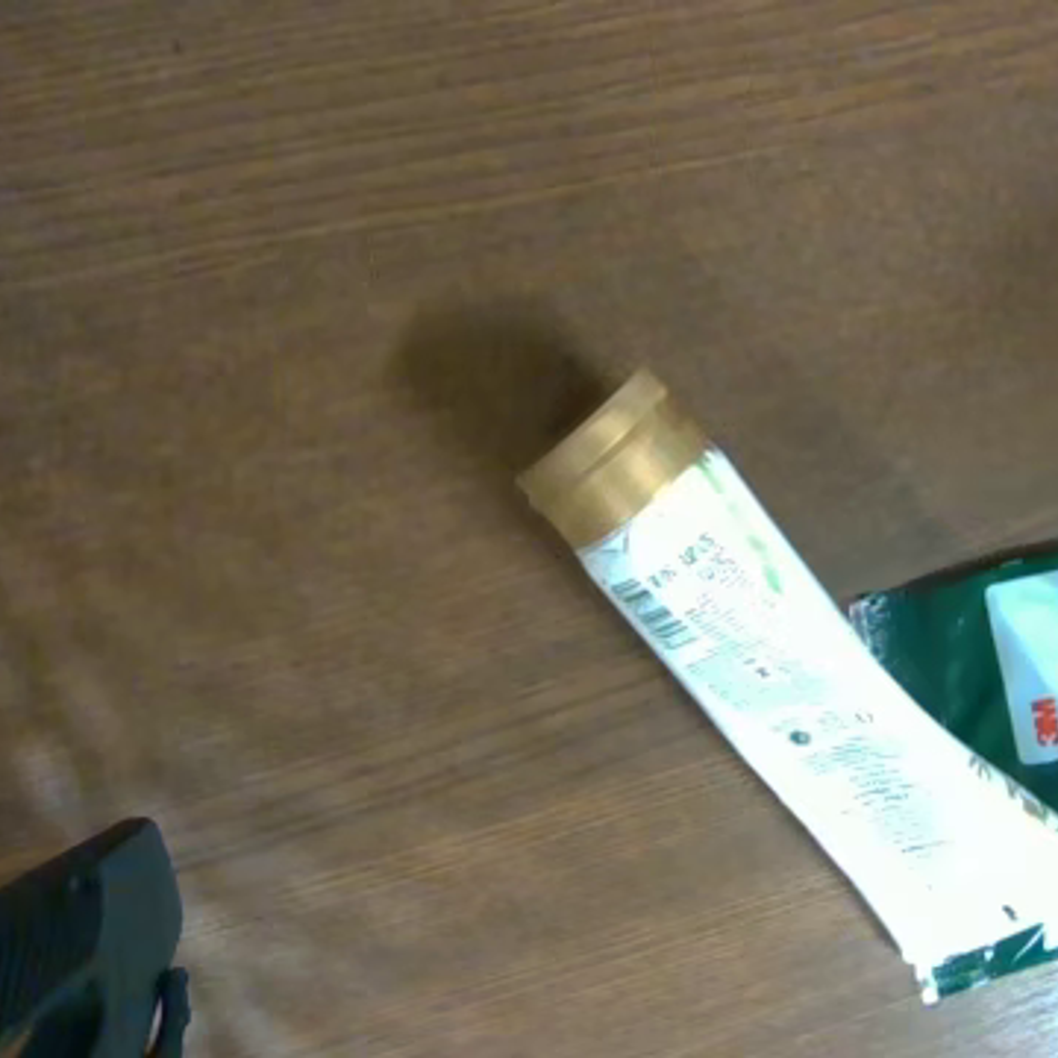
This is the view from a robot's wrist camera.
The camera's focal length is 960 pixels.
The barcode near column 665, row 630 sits 253 mm from the camera.
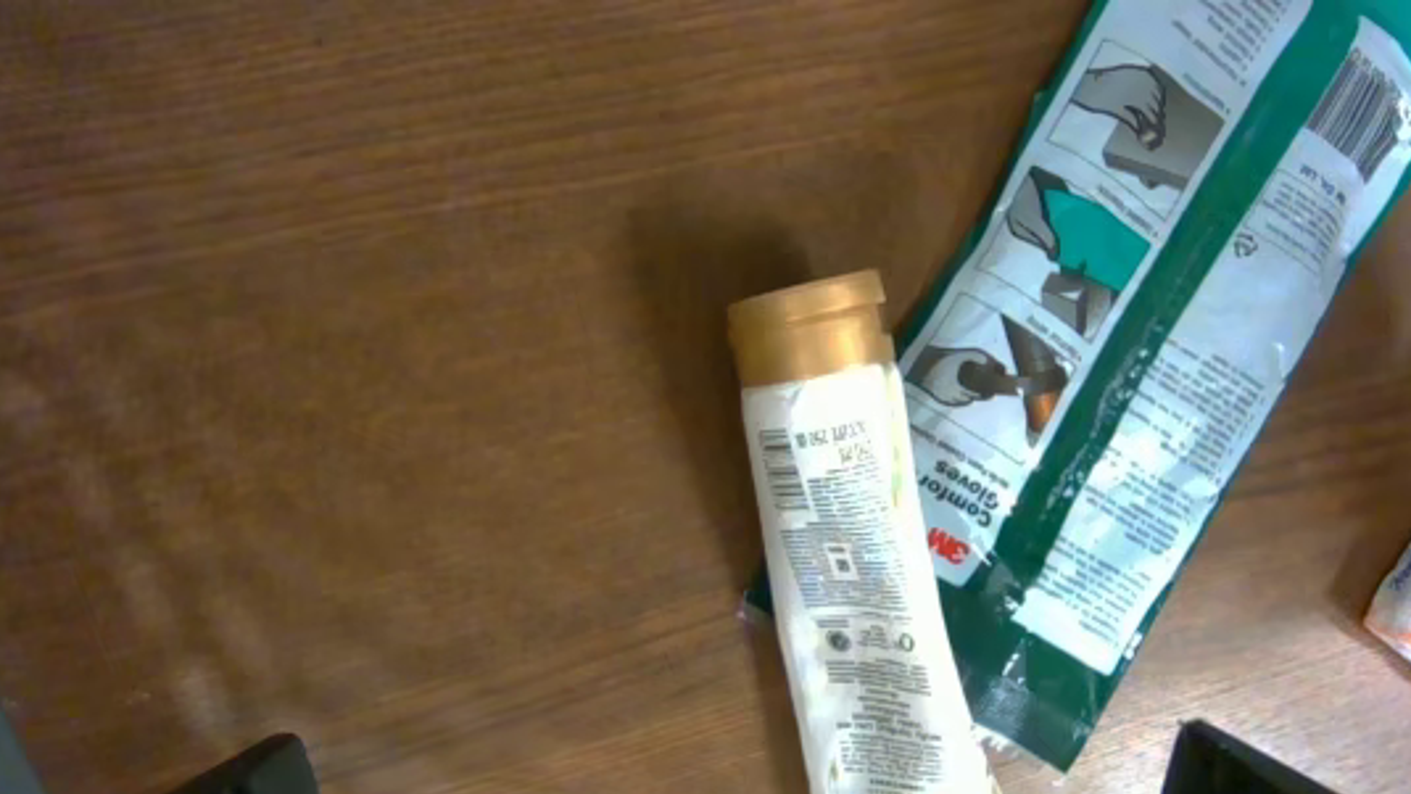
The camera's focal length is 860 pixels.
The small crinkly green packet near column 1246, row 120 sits 288 mm from the camera.
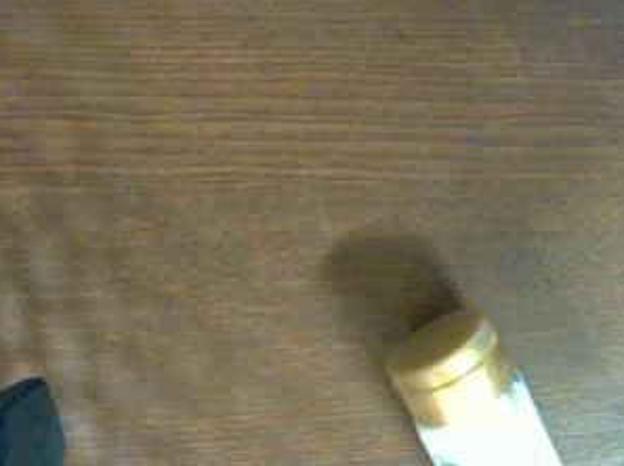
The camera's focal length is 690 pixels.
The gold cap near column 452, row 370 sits 261 mm from the camera.
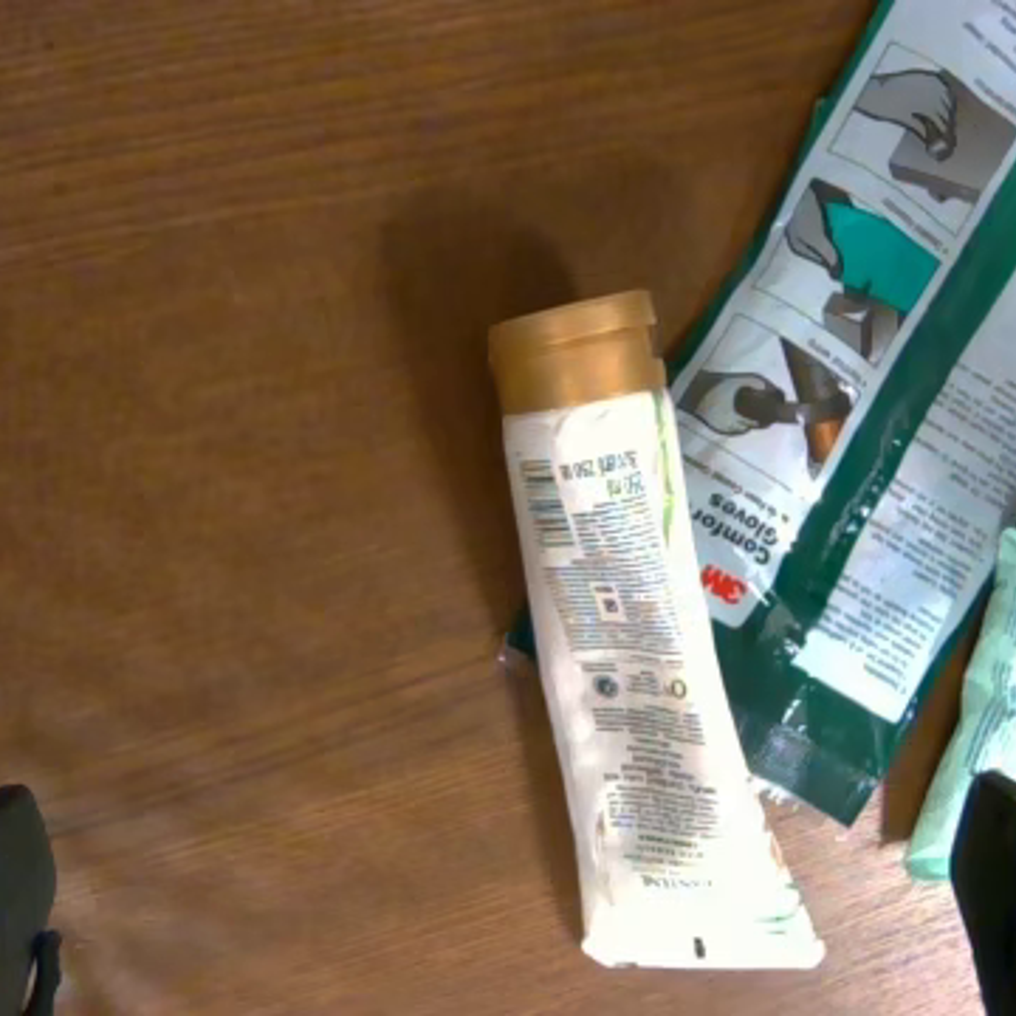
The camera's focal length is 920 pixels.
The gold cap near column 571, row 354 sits 240 mm from the camera.
